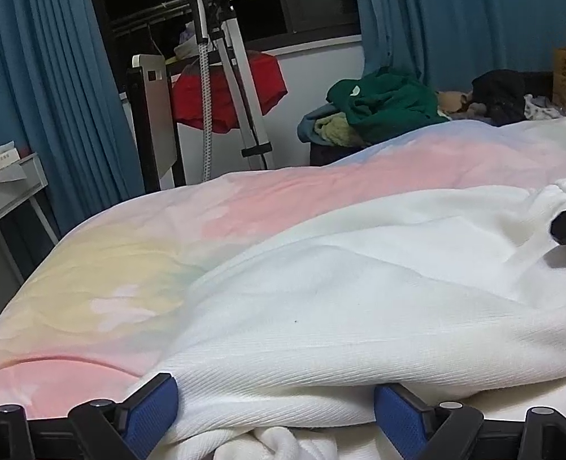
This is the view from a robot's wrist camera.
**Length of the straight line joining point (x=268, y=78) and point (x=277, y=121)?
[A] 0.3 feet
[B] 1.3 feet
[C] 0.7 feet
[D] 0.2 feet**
[B] 1.3 feet

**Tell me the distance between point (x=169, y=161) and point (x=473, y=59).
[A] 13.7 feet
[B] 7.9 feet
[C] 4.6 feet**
[C] 4.6 feet

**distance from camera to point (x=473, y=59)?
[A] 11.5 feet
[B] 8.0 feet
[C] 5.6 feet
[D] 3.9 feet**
[C] 5.6 feet

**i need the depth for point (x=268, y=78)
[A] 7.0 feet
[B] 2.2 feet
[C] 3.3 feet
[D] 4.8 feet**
[D] 4.8 feet

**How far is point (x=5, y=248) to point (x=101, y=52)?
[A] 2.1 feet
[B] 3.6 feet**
[B] 3.6 feet

